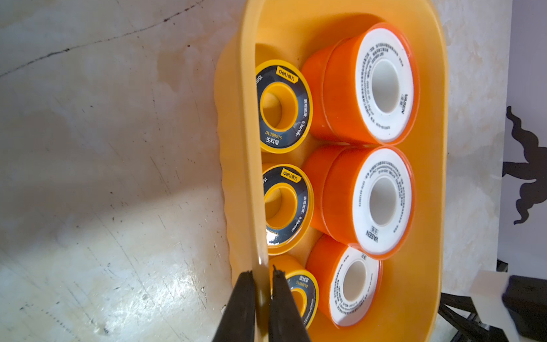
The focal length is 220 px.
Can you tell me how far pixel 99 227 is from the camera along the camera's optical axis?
106mm

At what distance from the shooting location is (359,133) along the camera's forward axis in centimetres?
14.6

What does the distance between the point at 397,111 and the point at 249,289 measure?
0.140m

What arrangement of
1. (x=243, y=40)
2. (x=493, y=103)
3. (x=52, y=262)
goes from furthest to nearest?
(x=493, y=103) > (x=52, y=262) > (x=243, y=40)

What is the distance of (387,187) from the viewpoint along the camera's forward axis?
0.162 metres

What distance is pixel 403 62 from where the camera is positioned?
152 mm

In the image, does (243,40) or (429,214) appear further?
(429,214)

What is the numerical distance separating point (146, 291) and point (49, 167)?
7.7 centimetres

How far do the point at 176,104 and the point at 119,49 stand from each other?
0.035m

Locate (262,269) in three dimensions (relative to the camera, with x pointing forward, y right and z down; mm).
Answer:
(85, -5, 35)

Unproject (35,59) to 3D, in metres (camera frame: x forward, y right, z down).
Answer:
(0.085, -0.101, -0.044)

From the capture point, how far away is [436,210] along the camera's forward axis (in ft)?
0.598

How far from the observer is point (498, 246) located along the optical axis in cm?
55.6

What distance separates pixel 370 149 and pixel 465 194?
0.344 metres

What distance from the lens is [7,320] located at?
91 millimetres

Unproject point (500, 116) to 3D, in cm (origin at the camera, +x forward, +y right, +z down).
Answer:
(44.8, 43.1, -9.8)

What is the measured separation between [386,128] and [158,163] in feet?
0.462

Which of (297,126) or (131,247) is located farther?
(297,126)

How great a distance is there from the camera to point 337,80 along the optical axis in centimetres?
13.6

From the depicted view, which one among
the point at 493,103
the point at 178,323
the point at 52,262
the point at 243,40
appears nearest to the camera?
the point at 243,40

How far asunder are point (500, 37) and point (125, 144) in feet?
1.940

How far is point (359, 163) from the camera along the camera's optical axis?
14.6 cm

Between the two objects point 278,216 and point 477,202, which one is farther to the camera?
point 477,202
